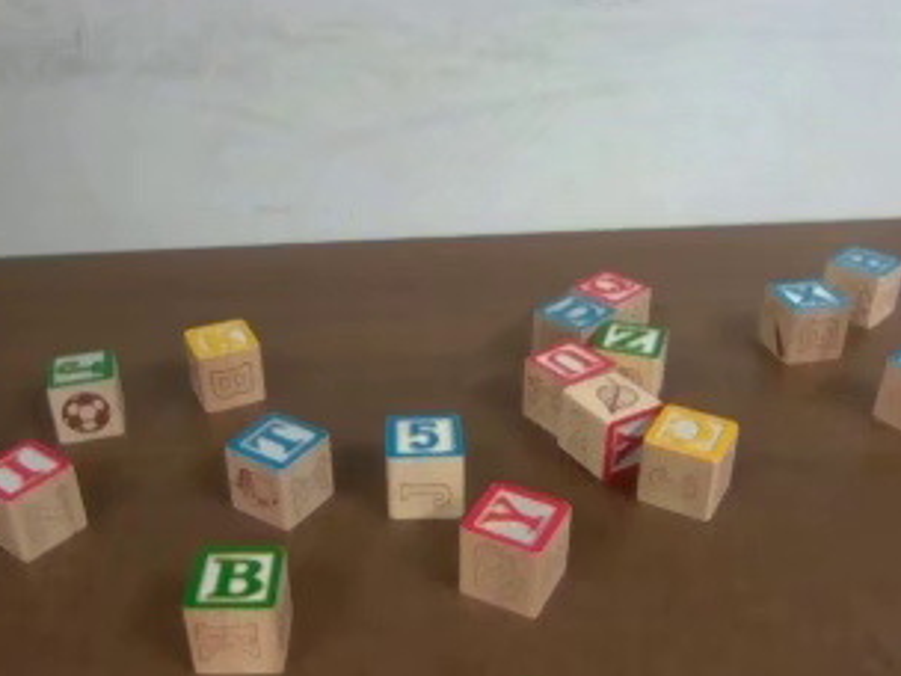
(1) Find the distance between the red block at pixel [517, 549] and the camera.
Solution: 12.7 in
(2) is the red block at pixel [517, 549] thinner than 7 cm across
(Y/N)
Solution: Y
